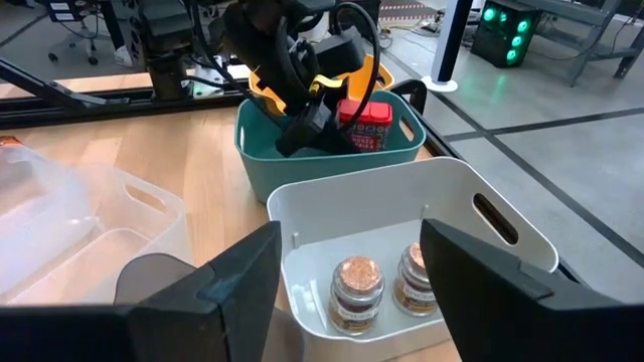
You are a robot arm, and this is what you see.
The teal bin at column 303, row 162, left of the hand or right of it?

Left

How far left or right of the fingertips is the grey bin at column 443, row 202 in inches? A rough figure will do. Write numbers in words.

Right by five inches

Project the fingertip-to-teal bin at column 303, row 162 vector onto the approach axis: how long is it in inches? A rough figure will do. Write numbers in words.

Eight inches

